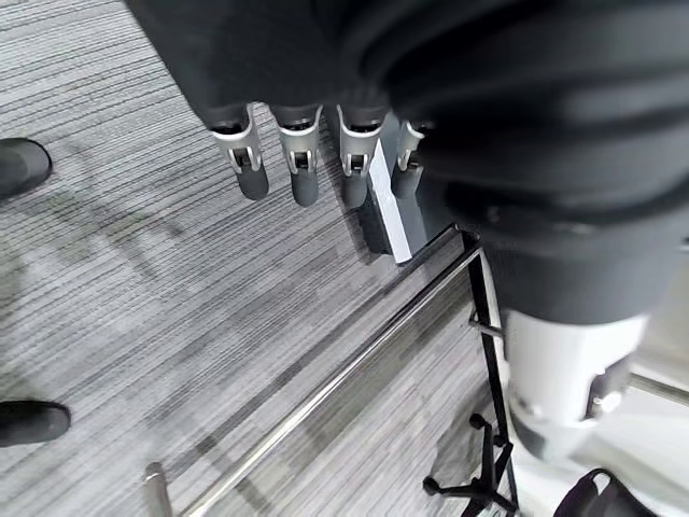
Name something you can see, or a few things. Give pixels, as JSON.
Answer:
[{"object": "grey floor", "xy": [162, 302]}]

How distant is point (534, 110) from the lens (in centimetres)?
4.5

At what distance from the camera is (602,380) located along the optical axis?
61 mm

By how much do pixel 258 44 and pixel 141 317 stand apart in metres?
0.64

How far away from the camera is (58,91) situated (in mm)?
473

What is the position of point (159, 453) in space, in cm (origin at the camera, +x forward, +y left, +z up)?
(65.3, 36.3, -33.6)

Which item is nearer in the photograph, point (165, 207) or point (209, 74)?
point (209, 74)

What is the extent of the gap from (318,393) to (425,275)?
51.4cm

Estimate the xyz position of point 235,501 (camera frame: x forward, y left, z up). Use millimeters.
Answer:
(777, 260, -508)

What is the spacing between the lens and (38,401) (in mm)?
527

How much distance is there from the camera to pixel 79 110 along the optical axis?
490 millimetres

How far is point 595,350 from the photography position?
0.06m

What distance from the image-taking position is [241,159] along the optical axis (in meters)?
0.14

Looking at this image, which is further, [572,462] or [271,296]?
[572,462]

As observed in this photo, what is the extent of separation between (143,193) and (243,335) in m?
0.32

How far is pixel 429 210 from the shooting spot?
0.74 metres

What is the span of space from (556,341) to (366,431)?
1037 millimetres

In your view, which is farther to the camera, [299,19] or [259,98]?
[259,98]
